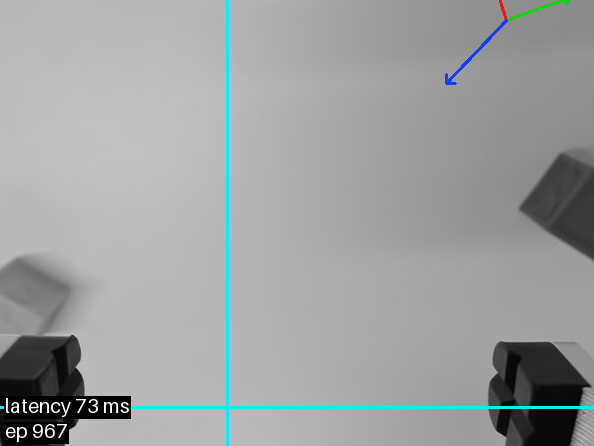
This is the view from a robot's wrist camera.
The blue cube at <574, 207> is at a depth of 0.368 metres.
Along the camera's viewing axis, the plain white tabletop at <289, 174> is 0.419 metres out.
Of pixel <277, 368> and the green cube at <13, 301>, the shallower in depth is the green cube at <13, 301>.
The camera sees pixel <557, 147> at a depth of 0.407 metres.
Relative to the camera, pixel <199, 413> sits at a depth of 0.493 metres.
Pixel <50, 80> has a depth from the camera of 0.402 metres.
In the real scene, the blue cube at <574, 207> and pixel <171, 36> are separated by 0.318 metres, point to point.
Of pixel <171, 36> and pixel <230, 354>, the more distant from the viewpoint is pixel <230, 354>.
